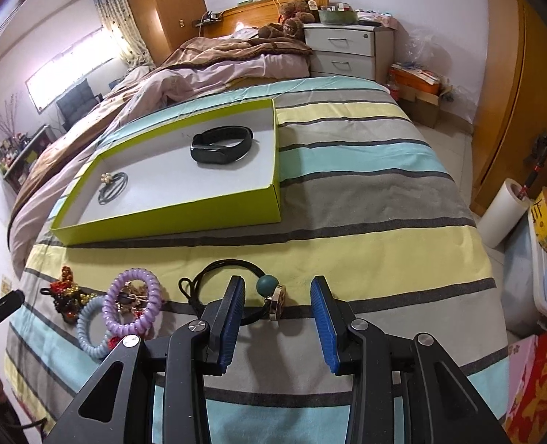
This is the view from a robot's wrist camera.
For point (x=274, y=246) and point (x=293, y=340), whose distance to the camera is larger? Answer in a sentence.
Point (x=274, y=246) is the farther one.
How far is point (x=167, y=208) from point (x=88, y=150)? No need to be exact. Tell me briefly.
About 69 centimetres apart.
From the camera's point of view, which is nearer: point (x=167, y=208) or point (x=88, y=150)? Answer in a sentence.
Point (x=167, y=208) sits closer.
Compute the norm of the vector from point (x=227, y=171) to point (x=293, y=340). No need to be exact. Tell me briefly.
Approximately 16 centimetres.
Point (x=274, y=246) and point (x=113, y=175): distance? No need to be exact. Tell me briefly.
roughly 26 centimetres
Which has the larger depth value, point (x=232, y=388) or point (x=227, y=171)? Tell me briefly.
Point (x=227, y=171), by depth.
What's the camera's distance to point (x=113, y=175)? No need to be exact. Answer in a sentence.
I'd estimate 25 centimetres.
